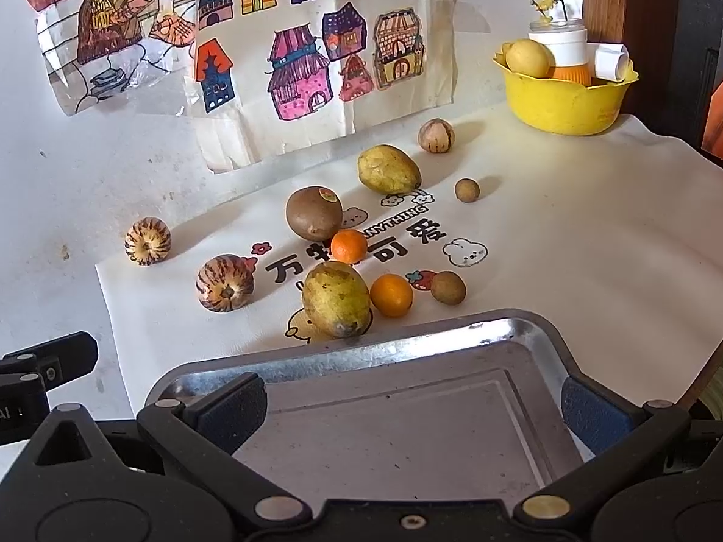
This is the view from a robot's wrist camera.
**Give your best guess for how wide the brown fruit at (315, 214) is.**
57 mm.

**Give me the depth of the orange fruit at (389, 291).**
360 mm.

**Judging by the image, how wide do you think the orange fruit at (389, 291) is?**
35 mm.

**which is deeper the brown fruit at (315, 214) or the pale round fruit at (528, 58)**
The pale round fruit.

**how far the brown fruit at (315, 214) from the yellow bowl at (548, 105)**
348 mm.

